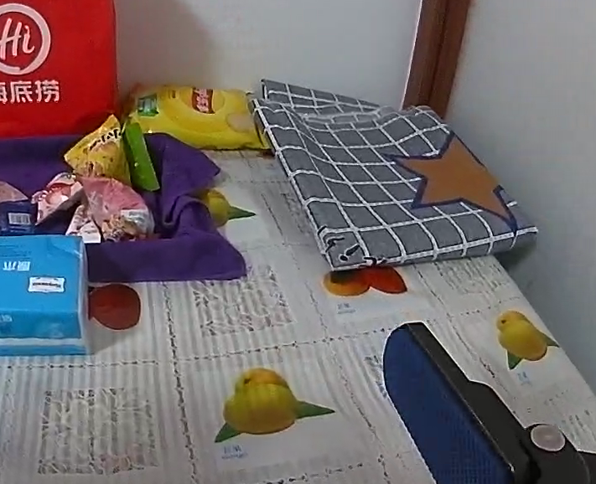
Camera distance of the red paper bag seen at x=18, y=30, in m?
about 0.462m
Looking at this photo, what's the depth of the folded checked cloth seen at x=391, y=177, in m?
about 0.609m
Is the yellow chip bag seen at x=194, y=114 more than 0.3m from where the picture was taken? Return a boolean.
true
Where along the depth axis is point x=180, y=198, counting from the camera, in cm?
about 47.5cm
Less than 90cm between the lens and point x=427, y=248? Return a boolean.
true
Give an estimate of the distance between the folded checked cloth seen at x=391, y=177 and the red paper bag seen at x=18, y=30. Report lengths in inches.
about 18.1in
